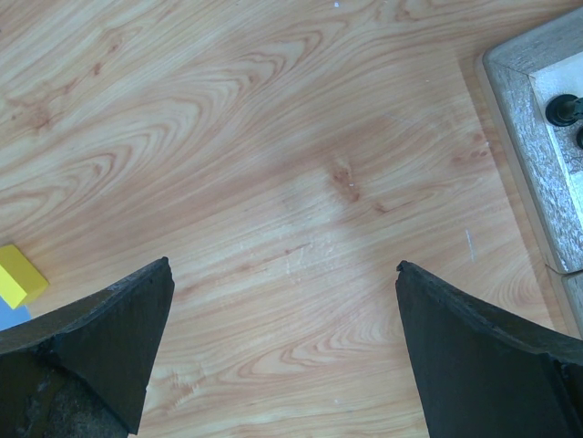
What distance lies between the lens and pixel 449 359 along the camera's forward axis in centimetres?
10.2

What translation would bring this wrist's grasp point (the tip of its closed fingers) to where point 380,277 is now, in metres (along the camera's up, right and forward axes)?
(-0.024, 0.068, 0.142)

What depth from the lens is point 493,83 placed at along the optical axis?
230mm

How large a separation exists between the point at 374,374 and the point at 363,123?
19.1 centimetres

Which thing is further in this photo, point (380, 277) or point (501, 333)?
point (380, 277)

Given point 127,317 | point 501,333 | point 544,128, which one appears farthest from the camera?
point 544,128

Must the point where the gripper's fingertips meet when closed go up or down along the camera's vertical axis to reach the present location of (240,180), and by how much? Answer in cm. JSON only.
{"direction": "up", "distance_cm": 4.8}

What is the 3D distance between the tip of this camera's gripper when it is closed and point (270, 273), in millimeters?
161

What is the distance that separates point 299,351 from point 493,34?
0.262m

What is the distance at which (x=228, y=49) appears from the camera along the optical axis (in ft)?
0.916

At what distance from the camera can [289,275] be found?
0.305 metres

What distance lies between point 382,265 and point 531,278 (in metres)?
0.100

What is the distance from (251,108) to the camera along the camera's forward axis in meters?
0.284

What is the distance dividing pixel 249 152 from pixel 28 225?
0.217 m

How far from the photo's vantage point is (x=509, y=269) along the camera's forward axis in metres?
0.271

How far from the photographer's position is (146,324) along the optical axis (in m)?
0.121

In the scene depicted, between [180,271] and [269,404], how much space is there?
13.6 centimetres

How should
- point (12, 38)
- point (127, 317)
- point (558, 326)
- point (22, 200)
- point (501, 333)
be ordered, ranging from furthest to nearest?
point (22, 200) > point (12, 38) > point (558, 326) > point (127, 317) > point (501, 333)

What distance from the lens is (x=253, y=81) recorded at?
0.280 meters

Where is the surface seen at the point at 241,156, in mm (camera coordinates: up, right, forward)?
(46, -37, 293)

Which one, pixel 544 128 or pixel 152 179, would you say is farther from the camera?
pixel 152 179

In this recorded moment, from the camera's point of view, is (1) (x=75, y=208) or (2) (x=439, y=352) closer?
(2) (x=439, y=352)

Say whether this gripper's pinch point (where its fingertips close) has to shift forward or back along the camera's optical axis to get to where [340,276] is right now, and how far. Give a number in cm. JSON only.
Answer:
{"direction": "forward", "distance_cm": 14.8}

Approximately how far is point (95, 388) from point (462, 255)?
249 millimetres

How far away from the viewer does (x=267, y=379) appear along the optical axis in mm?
329

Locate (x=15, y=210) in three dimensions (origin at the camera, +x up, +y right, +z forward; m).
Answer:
(0.008, -0.246, 0.345)

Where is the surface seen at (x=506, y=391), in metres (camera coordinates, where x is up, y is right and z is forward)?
(-0.034, 0.042, 0.076)
